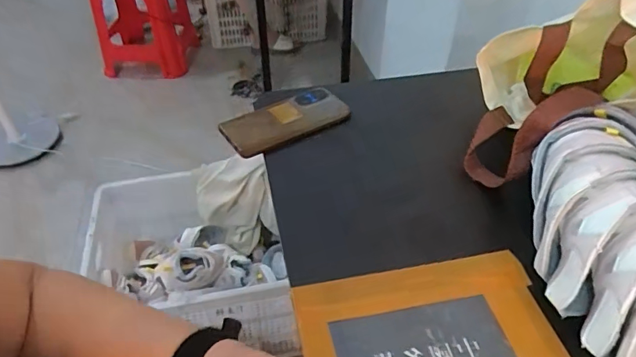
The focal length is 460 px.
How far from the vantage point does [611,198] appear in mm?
374

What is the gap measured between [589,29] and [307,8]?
5.359ft

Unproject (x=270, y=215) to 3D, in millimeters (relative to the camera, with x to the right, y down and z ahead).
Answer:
(-127, 99, 1239)

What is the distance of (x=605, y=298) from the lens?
1.190ft

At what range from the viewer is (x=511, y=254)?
468mm

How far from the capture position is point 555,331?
0.425 metres

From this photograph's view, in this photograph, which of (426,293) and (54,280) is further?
(426,293)

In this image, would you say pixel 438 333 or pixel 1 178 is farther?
pixel 1 178

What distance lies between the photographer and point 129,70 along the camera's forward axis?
6.800ft

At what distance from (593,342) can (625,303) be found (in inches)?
2.06

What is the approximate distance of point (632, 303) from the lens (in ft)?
1.104

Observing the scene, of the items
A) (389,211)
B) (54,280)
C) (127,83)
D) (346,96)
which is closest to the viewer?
(54,280)

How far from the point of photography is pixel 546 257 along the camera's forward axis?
41.6 centimetres

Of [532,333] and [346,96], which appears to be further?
[346,96]

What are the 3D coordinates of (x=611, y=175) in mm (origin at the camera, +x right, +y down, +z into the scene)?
(239, -3, 385)

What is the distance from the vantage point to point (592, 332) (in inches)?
14.60

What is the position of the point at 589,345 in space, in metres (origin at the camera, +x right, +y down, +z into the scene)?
(0.214, 0.132, 0.371)

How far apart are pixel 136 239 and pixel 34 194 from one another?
0.571 meters

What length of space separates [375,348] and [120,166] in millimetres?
1486

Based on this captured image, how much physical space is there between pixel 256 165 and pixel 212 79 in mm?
900

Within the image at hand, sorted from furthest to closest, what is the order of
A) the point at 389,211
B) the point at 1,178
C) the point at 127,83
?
the point at 127,83 → the point at 1,178 → the point at 389,211

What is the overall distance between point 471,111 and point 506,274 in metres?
0.249

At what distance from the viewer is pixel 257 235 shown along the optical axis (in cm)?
125.7
